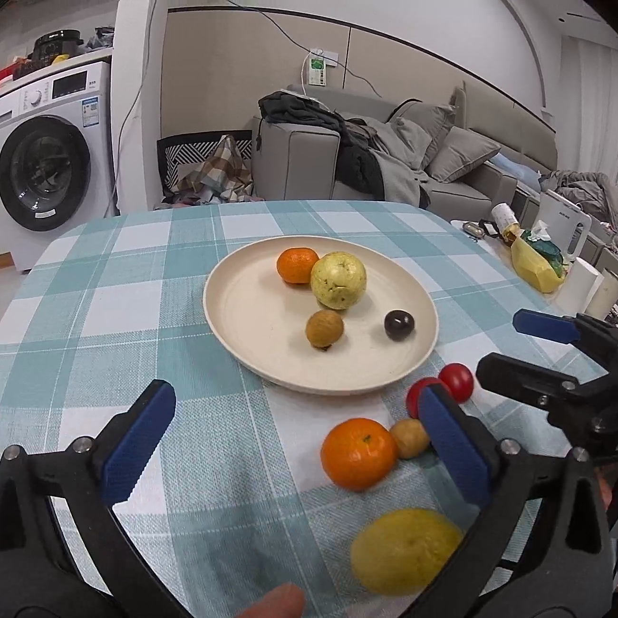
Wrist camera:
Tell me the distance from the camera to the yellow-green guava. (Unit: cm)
~22.7 centimetres

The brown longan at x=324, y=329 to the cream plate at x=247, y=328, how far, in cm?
~6.3 centimetres

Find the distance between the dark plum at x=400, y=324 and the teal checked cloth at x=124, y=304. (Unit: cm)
~24.4 centimetres

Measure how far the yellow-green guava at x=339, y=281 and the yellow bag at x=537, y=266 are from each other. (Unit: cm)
~58.9 centimetres

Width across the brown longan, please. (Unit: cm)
~3.0 centimetres

